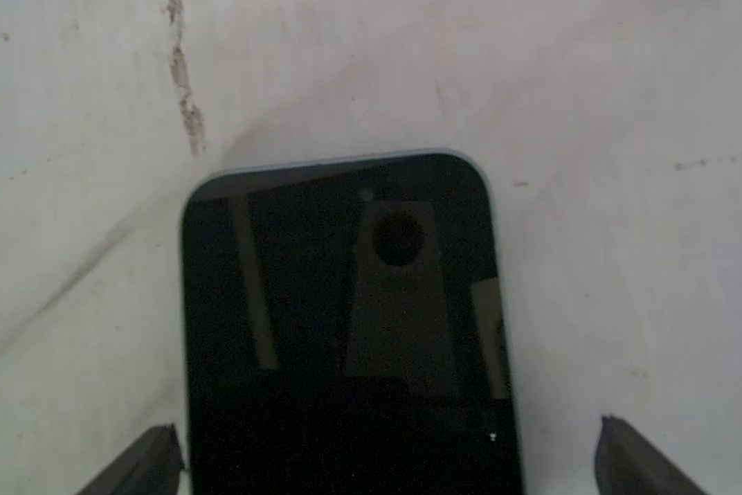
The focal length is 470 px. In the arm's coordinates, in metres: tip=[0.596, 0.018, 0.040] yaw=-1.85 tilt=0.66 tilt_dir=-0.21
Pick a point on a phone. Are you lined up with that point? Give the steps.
Phone: at (356, 445)
Spot straight below the gripper: (386, 440)
Error right in the picture ≈ -0.007 m
Error up in the picture ≈ -0.001 m
Picture right, in the arm's axes = (cos(yaw), sin(yaw)) = (cos(-1.85), sin(-1.85)) = (-0.276, -0.961)
Picture up, in the arm's axes = (-sin(yaw), cos(yaw)) = (0.961, -0.276)
Move = error right * picture right + error up * picture up = -0.007 * (-0.276, -0.961) + (-0.001) * (0.961, -0.276) = (0.001, 0.007) m
New position = tip + move = (0.596, 0.018) + (0.001, 0.007) = (0.597, 0.025) m
Length of the move = sqrt(0.001^2 + 0.007^2) = 0.007 m
Lined up (within 0.02 m)? 0.007 < 0.02, so yes
